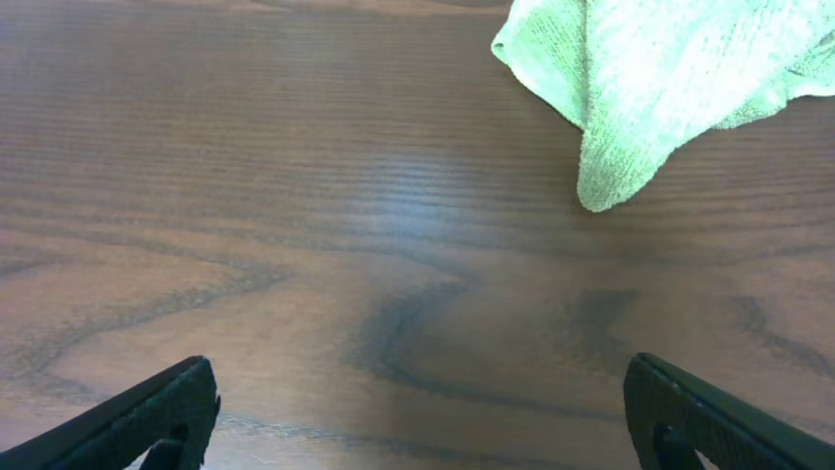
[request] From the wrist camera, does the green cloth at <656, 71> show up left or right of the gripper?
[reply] Right
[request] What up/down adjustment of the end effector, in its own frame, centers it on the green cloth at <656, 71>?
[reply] 5.9 centimeters up
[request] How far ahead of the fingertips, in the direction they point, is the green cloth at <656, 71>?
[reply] 12.7 centimeters
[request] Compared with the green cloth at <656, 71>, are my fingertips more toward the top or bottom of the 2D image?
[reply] Bottom
